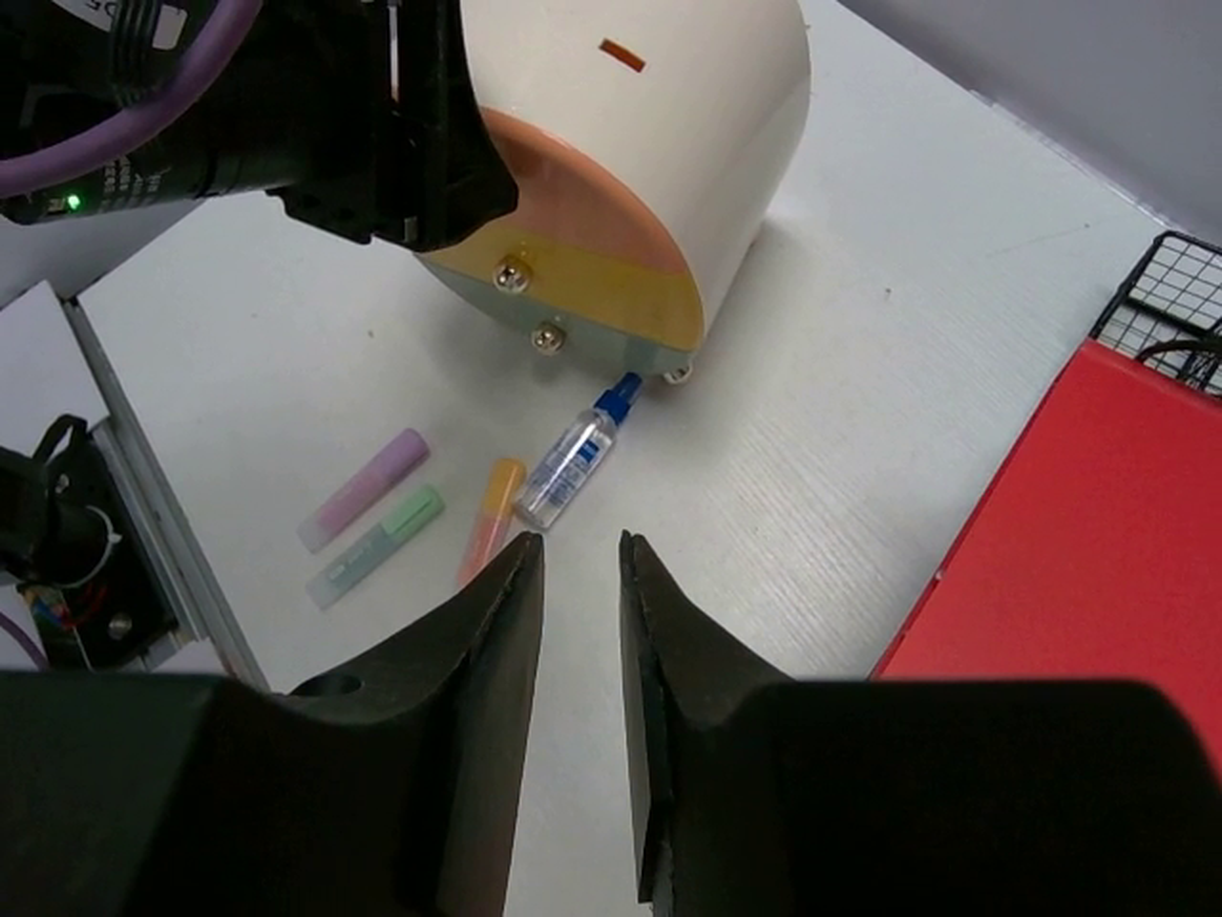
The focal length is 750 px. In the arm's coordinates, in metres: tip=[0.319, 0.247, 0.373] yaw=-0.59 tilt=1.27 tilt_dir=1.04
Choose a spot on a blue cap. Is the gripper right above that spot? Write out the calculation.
Blue cap: at (617, 400)
Where the gripper would land: (709, 701)
Gap right in the picture ≈ -0.055 m
Gap up in the picture ≈ 0.203 m
Picture right, in the arm's axes = (cos(yaw), sin(yaw)) = (cos(-0.59), sin(-0.59)) = (0.831, -0.556)
Picture up, in the arm's axes = (-sin(yaw), cos(yaw)) = (0.556, 0.831)
Move = gap right × picture right + gap up × picture up = -0.055 × (0.831, -0.556) + 0.203 × (0.556, 0.831) = (0.067, 0.199) m
Target = tip + move = (0.319, 0.247) + (0.067, 0.199) = (0.386, 0.446) m
Length of the move = √(0.067² + 0.199²) = 0.210 m
Lined up (within 0.02 m)? 0.210 ≥ 0.02, so no
